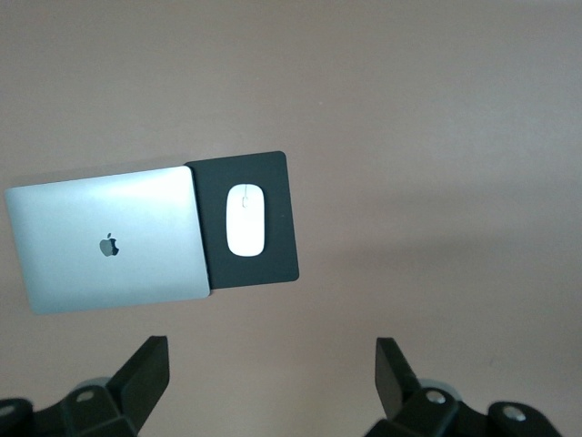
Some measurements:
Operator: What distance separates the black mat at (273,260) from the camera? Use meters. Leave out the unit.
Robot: 0.569
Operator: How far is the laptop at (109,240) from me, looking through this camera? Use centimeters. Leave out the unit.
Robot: 55.8
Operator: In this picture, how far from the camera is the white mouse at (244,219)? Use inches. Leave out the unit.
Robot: 21.3
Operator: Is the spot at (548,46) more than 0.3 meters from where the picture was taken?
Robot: Yep.
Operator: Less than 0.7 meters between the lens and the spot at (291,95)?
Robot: Yep.
